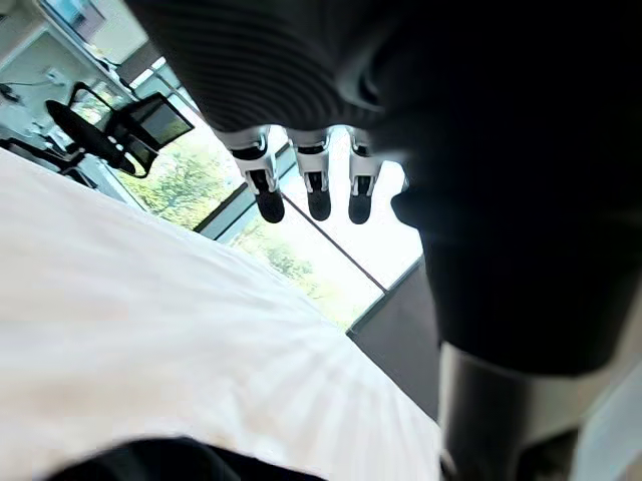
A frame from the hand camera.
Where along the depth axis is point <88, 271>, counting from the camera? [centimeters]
Approximately 23.8 centimeters.

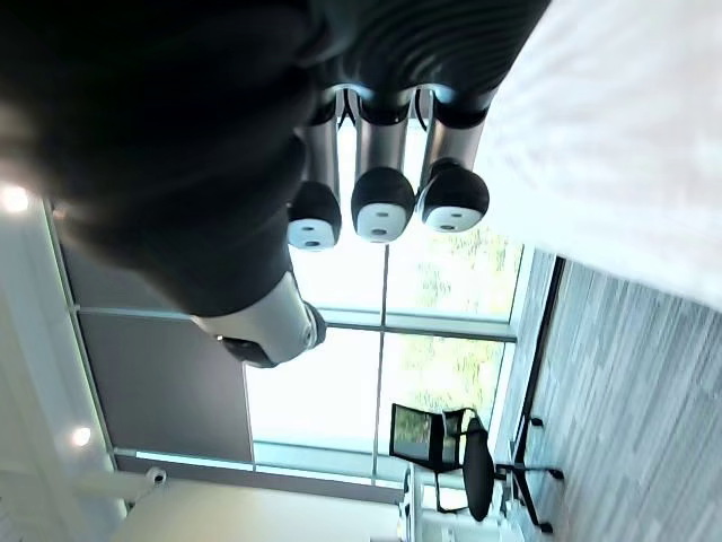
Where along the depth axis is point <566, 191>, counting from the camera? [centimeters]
Approximately 59.1 centimeters.

